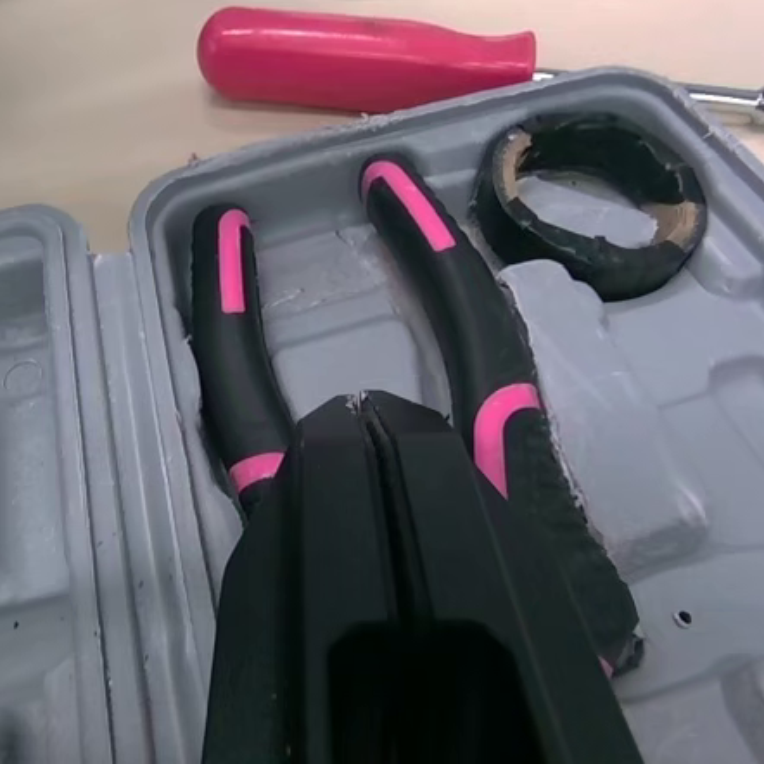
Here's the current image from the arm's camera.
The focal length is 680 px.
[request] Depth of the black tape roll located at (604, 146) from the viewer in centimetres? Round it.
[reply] approximately 15 cm
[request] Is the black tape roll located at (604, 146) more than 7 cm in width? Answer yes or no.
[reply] no
